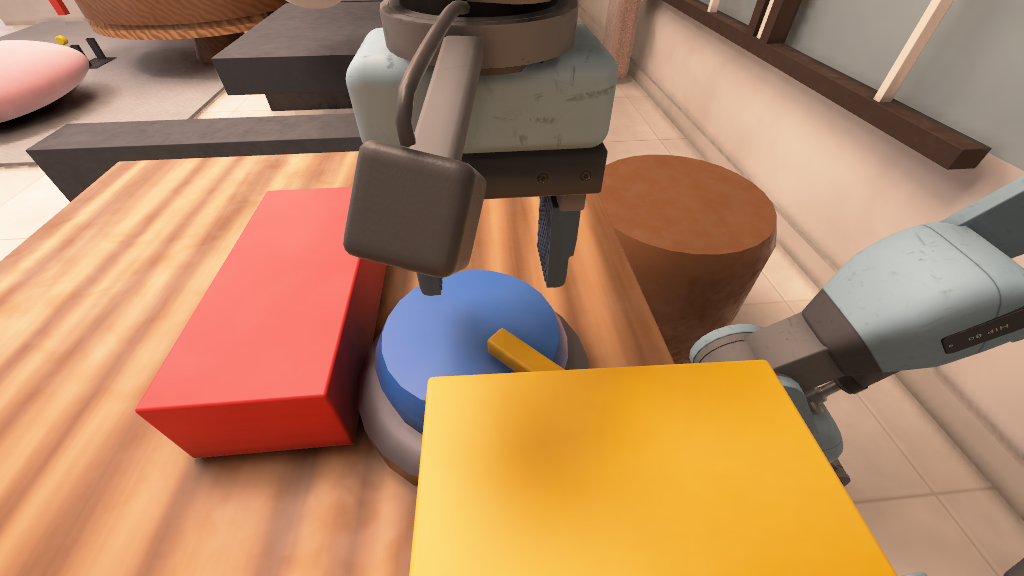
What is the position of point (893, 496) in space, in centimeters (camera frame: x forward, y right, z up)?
(96.9, 88.9, -48.6)

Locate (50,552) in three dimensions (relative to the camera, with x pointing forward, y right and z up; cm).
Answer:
(22.6, -25.1, -14.4)

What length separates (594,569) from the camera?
111mm

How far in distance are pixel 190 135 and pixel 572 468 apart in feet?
5.121

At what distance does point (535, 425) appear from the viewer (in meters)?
0.140

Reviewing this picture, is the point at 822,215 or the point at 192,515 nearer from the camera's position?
the point at 192,515

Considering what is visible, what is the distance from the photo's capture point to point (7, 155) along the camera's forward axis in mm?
2104

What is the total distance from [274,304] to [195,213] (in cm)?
27.6

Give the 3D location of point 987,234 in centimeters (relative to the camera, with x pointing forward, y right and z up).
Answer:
(52.9, 60.6, 6.8)

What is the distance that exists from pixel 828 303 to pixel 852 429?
77.0cm

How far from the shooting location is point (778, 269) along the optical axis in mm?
1531

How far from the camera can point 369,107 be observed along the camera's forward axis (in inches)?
5.65

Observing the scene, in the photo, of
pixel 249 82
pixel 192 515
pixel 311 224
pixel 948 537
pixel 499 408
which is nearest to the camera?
pixel 499 408

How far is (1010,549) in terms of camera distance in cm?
89.3

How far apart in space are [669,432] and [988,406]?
1413mm

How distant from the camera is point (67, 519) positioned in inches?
9.34

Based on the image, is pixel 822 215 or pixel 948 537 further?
pixel 822 215

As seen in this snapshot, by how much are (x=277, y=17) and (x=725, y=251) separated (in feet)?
7.314

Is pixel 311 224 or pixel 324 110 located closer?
pixel 311 224

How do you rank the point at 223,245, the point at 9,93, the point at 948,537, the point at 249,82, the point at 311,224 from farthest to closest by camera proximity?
the point at 9,93 → the point at 249,82 → the point at 948,537 → the point at 223,245 → the point at 311,224

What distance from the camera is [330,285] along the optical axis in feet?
0.944

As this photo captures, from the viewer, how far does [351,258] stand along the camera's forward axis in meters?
0.308

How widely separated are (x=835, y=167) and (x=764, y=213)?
67.7 cm
